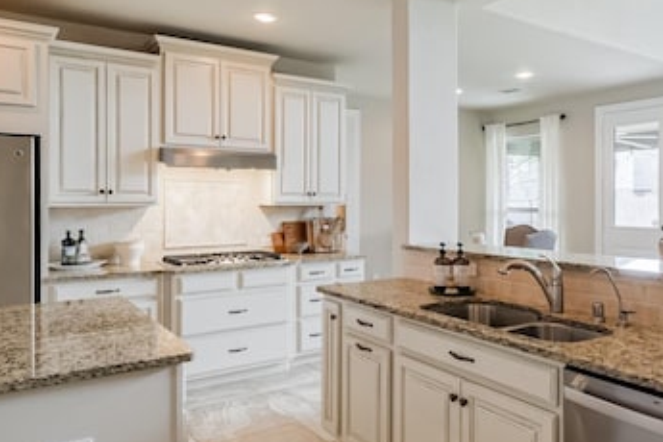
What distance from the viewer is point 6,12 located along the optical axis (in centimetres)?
376

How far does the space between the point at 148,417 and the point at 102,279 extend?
82.0 inches

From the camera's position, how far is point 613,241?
5821mm

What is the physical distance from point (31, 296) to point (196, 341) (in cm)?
108

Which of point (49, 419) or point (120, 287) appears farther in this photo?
point (120, 287)

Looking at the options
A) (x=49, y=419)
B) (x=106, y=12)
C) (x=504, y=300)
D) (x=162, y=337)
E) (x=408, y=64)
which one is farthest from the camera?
(x=106, y=12)

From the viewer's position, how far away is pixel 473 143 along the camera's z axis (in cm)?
751

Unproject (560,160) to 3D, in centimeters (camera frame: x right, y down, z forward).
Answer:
(289, -76, 638)

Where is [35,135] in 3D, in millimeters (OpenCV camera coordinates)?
(-1811, -536, 3431)

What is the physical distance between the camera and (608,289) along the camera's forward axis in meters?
2.09

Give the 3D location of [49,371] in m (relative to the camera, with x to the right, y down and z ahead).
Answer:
(-0.78, 0.42, 1.57)

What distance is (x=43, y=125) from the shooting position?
347 cm

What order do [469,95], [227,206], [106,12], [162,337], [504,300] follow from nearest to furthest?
[162,337], [504,300], [106,12], [227,206], [469,95]

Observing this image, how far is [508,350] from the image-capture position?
1799mm

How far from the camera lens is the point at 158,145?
13.0ft

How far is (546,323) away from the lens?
2117 mm

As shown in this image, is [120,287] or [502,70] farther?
[502,70]

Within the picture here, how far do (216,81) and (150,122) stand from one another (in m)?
0.59

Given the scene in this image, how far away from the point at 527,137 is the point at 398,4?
430 cm

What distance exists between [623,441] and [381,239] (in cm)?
507

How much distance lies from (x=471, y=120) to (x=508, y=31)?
365 cm

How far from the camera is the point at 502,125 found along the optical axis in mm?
7166

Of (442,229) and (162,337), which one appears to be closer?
(162,337)
